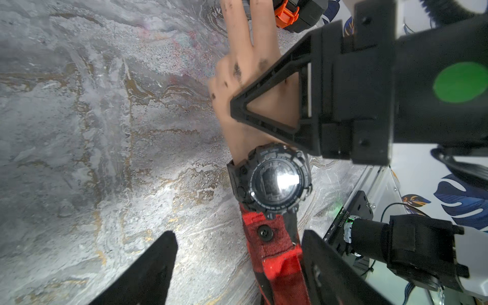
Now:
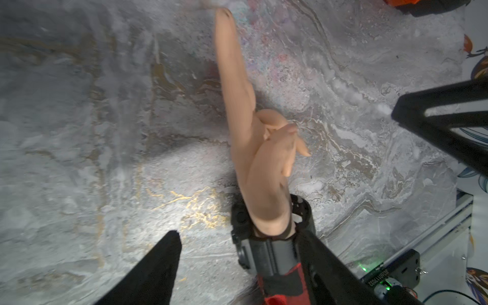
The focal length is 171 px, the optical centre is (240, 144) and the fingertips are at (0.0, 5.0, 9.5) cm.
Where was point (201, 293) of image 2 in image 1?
[205, 269]
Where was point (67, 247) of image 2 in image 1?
[67, 251]
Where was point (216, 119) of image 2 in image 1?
[183, 114]
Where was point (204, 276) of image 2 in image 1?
[204, 251]
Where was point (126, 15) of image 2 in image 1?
[100, 49]
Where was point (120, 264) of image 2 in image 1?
[123, 257]
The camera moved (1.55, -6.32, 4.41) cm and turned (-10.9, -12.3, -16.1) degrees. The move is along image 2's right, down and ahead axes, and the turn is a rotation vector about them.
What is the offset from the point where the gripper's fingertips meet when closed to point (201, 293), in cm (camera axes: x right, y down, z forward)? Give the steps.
In image 1: (205, 269)
Lens distortion: small
Corrected for the turn = (205, 269) rotated by (10.9, 12.3, 16.1) degrees = (219, 214)
Disparity in y = 214 − 293 = -79 px
Pixels from centre = 214 − 144 = 70 px
Depth = (focal length × move down − pixels from centre × move ahead) / disparity = (171 × (-6.32) − 70 × 4.41) / (-79) = (-1080.72 − 308.7) / (-79) = -1389.42 / (-79) = 17.6 cm
Right of the camera ≈ -4.0 cm
Down from the camera ≈ 14.4 cm
From the fingertips = (right, down, depth) − fingertips = (-4.0, 14.4, 17.6) − (0.0, 5.0, 9.5) = (-4.0, 9.4, 8.1) cm
Would closing now pinch that exact spot? no
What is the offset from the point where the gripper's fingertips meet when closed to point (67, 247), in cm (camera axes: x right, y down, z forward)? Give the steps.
In image 1: (67, 251)
Lens distortion: small
Corrected for the turn = (67, 251) rotated by (10.9, 12.3, 16.1) degrees = (123, 162)
Disparity in y = 162 − 247 = -85 px
Pixels from centre = 162 − 144 = 18 px
Depth = (focal length × move down − pixels from centre × move ahead) / disparity = (171 × (-6.32) − 18 × 4.41) / (-85) = (-1080.72 − 79.38) / (-85) = -1160.1 / (-85) = 13.6 cm
Right of the camera ≈ -13.8 cm
Down from the camera ≈ 7.7 cm
From the fingertips = (right, down, depth) − fingertips = (-13.8, 7.7, 13.6) − (0.0, 5.0, 9.5) = (-13.8, 2.7, 4.1) cm
Would closing now pinch that exact spot? no
